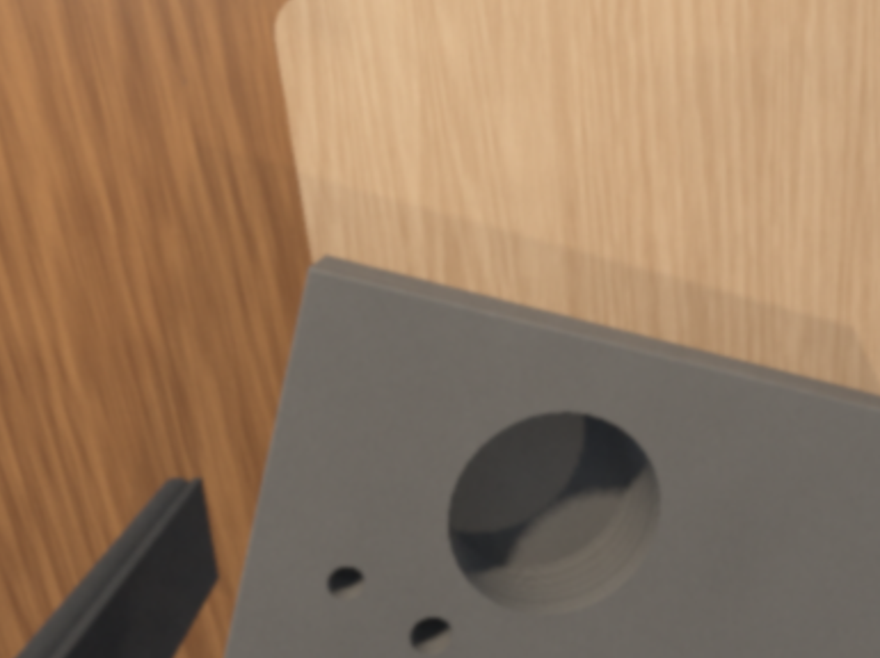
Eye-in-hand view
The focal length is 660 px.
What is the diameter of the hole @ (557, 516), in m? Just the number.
0.051
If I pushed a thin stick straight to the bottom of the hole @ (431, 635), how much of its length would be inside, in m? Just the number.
0.012
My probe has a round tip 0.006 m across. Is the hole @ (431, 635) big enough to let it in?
Yep.
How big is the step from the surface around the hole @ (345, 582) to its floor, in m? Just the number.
0.009
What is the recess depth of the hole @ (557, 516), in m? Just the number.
0.023
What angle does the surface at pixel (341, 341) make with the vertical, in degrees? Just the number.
90
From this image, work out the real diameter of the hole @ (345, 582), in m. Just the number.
0.008
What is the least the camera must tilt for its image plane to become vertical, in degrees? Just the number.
79
